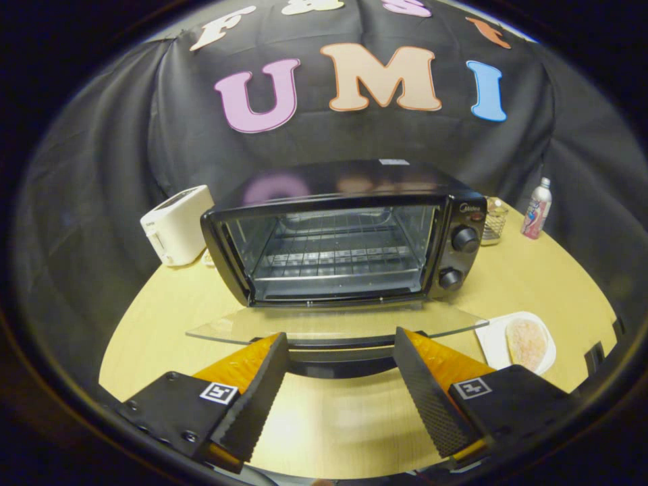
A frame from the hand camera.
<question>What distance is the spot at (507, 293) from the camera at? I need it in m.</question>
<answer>Roughly 0.272 meters</answer>
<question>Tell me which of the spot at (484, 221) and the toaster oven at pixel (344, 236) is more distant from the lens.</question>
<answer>The toaster oven at pixel (344, 236)</answer>
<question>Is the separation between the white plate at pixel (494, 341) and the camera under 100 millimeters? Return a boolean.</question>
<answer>False</answer>
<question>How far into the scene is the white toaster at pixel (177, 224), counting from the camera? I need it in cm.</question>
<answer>Roughly 41.0 centimeters</answer>
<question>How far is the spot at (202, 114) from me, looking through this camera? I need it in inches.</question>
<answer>Roughly 21.9 inches</answer>
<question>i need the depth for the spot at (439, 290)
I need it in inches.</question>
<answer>Roughly 10.7 inches</answer>
